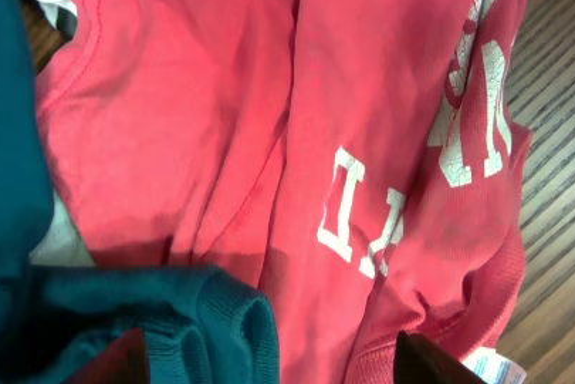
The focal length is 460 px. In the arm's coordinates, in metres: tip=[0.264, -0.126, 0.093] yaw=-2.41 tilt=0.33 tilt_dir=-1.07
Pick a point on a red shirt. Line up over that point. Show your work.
Red shirt: at (284, 142)
Where the gripper would land: (266, 247)
Gap right in the picture ≈ 0.006 m
Gap up in the picture ≈ 0.041 m
Picture right, in the arm's axes = (cos(yaw), sin(yaw)) = (cos(-2.41), sin(-2.41)) = (-0.744, -0.668)
Picture up, in the arm's axes = (-sin(yaw), cos(yaw)) = (0.668, -0.744)
Move = gap right × picture right + gap up × picture up = 0.006 × (-0.744, -0.668) + 0.041 × (0.668, -0.744) = (0.023, -0.035) m
Goal = tip + move = (0.264, -0.126) + (0.023, -0.035) = (0.287, -0.161) m
Distance to move = √(0.023² + (-0.035)²) = 0.042 m
Lined up to begin with (within 0.02 m)? 0.042 ≥ 0.02, so no
